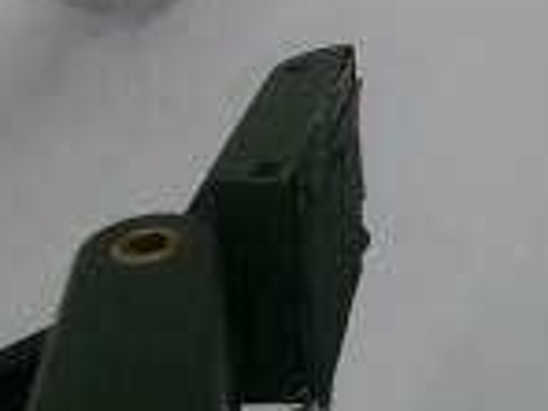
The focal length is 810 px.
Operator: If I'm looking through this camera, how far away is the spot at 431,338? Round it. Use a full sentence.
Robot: Looking through the camera, the spot at 431,338 is about 23cm away.
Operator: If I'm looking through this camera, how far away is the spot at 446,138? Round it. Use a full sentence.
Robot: Looking through the camera, the spot at 446,138 is about 25cm away.
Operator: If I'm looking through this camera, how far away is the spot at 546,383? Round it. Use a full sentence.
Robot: Looking through the camera, the spot at 546,383 is about 22cm away.
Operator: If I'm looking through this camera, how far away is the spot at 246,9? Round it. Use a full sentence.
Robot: Looking through the camera, the spot at 246,9 is about 26cm away.
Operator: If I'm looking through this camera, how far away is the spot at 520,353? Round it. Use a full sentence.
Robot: Looking through the camera, the spot at 520,353 is about 23cm away.
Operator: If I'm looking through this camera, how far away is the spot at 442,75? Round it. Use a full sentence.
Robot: Looking through the camera, the spot at 442,75 is about 25cm away.
